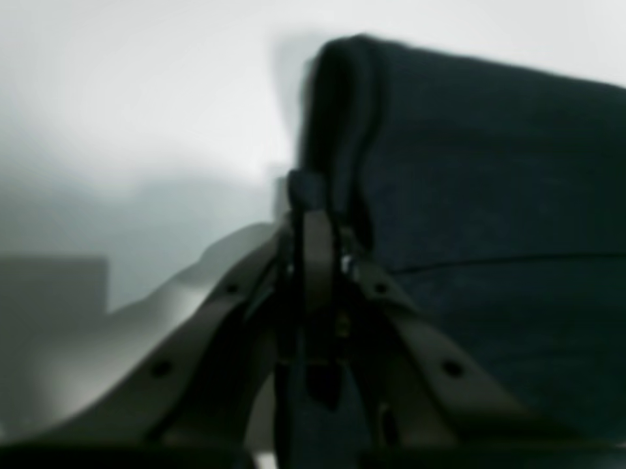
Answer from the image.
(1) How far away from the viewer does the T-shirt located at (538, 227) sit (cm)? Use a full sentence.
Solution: The T-shirt located at (538, 227) is at a depth of 16.1 cm.
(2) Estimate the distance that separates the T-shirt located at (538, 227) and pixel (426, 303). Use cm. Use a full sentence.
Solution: The 3D distance between the T-shirt located at (538, 227) and pixel (426, 303) comes to 6.4 cm.
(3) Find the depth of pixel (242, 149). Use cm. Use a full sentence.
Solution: Seen from the camera, pixel (242, 149) lies at a depth of 13.8 cm.
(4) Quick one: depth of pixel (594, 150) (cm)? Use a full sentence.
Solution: In this image, the depth of pixel (594, 150) is roughly 16.4 cm.
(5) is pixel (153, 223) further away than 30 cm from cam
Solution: no
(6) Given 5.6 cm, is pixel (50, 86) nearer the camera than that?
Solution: no
